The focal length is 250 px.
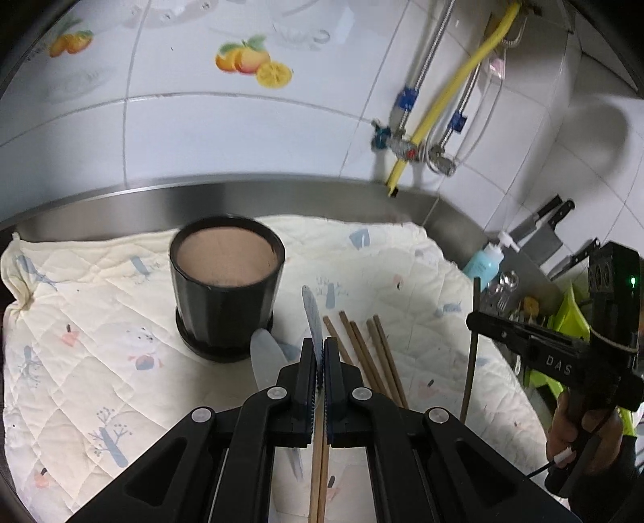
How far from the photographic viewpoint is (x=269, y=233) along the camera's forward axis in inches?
9.24

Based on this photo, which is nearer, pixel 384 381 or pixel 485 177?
pixel 384 381

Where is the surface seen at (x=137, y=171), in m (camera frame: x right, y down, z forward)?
(-0.226, -0.132, 0.219)

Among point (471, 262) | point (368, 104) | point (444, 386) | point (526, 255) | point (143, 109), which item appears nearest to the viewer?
point (143, 109)

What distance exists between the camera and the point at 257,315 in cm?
21.5

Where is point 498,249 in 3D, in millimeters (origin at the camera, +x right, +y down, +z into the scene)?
(373, -63, 427)

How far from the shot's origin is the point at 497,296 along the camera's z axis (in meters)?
0.535

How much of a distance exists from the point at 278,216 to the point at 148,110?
243 millimetres

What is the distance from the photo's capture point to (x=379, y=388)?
26.0cm

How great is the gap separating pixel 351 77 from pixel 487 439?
544 millimetres

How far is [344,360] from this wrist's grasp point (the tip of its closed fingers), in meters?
0.163

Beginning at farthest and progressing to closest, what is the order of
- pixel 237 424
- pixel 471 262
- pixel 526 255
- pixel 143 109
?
pixel 526 255 > pixel 471 262 > pixel 143 109 > pixel 237 424

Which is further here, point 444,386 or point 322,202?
point 322,202

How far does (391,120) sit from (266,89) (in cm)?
22.4

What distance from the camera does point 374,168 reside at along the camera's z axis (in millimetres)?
421

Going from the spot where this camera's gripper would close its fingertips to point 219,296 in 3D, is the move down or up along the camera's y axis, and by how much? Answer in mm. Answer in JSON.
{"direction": "up", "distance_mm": 22}

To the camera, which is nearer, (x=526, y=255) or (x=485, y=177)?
(x=485, y=177)

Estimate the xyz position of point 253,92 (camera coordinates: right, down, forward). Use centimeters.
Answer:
(-8.4, -22.6, 22.9)

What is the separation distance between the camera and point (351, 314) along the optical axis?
0.336m

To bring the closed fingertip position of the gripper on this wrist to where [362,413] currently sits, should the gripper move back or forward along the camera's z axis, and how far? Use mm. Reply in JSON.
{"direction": "back", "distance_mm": 55}

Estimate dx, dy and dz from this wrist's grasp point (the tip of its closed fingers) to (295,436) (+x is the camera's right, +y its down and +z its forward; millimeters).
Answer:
(-9, 16, -62)

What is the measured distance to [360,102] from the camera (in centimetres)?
30.3

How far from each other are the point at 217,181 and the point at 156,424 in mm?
280

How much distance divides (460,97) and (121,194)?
0.577 meters

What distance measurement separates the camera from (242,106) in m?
0.236

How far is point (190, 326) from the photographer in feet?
0.679

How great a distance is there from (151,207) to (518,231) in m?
0.880
